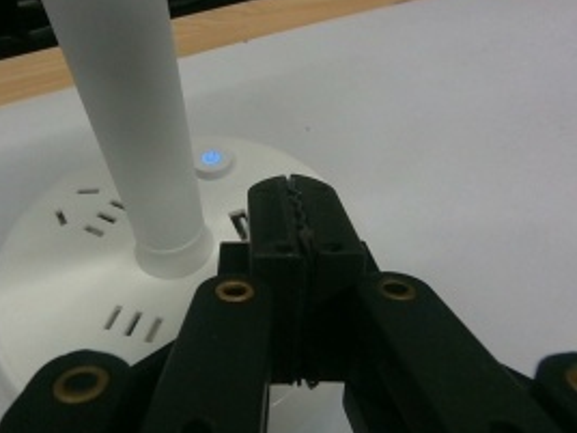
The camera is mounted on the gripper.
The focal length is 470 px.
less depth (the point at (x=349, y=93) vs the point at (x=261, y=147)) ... The point at (x=261, y=147)
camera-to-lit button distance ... 170 mm
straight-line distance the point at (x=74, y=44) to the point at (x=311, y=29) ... 245 mm
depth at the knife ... Not found
